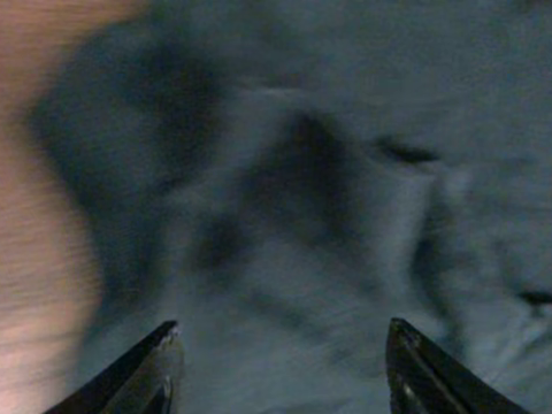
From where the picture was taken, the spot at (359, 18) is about 138 mm away.
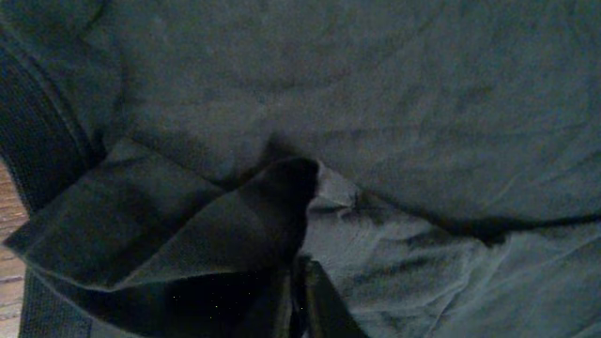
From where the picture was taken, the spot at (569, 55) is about 150 mm away.
